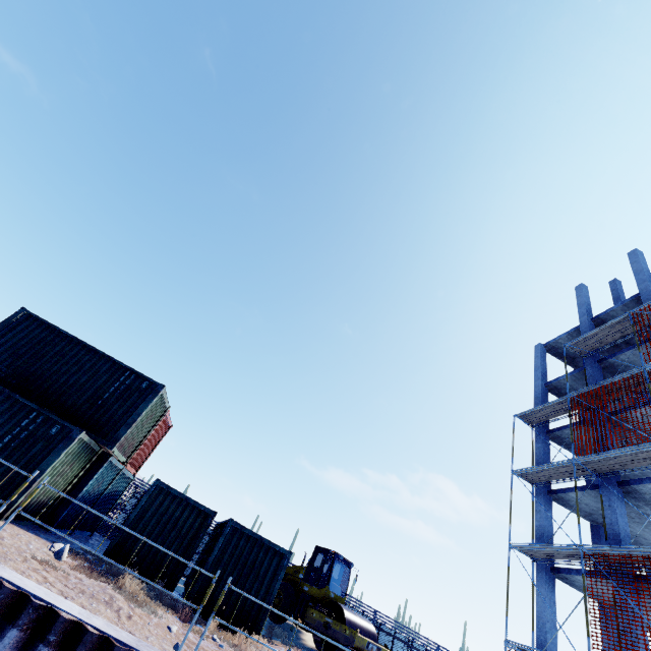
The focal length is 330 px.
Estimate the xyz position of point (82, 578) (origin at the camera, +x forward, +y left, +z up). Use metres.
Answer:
(7.36, 5.49, -5.72)

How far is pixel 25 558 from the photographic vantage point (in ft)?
22.5

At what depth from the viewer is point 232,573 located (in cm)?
1040

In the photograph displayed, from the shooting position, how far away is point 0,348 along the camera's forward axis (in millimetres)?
11289

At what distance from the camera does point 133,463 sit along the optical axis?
14164 mm

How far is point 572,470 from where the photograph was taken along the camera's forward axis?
682 inches

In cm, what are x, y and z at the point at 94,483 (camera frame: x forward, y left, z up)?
(1155, 821, -561)

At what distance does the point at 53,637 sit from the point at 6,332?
10.7 metres

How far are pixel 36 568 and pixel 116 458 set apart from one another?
19.6 feet

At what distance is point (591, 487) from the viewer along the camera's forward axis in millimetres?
17359

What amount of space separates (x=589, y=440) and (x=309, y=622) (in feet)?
50.8

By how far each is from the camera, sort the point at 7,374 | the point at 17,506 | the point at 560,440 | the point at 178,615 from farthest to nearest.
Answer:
the point at 560,440 > the point at 7,374 > the point at 17,506 > the point at 178,615

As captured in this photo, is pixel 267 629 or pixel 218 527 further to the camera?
pixel 218 527

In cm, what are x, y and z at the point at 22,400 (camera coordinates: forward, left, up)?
(950, 883, -218)

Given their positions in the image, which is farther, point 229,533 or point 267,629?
point 267,629

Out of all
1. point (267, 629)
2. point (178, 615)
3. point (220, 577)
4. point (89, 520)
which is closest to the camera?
point (178, 615)

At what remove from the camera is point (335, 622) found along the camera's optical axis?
476 inches

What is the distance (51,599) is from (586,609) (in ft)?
58.4

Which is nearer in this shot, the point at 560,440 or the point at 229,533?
the point at 229,533

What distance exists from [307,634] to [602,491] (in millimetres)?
15776

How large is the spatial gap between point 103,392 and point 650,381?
24.6 meters

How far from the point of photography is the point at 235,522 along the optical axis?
11078mm

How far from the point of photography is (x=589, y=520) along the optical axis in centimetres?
1959
